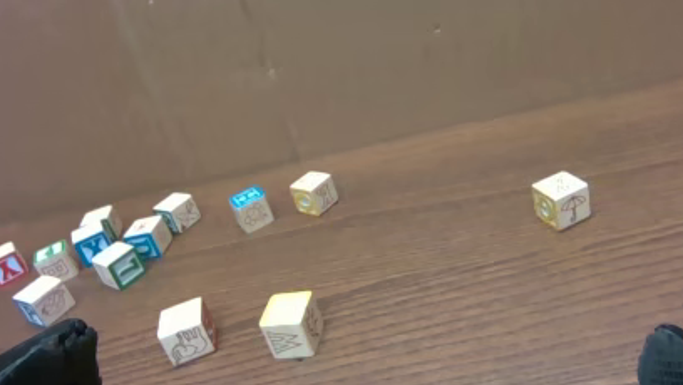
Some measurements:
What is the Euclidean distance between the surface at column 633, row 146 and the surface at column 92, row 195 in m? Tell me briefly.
About 0.643 m, straight-line.
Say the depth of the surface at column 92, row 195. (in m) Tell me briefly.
0.732 m, roughly.
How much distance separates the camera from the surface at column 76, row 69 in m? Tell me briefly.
About 0.641 m from the camera.
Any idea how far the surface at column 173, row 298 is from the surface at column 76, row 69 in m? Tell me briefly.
Best guess: 0.327 m.
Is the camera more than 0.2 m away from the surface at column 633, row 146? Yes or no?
yes
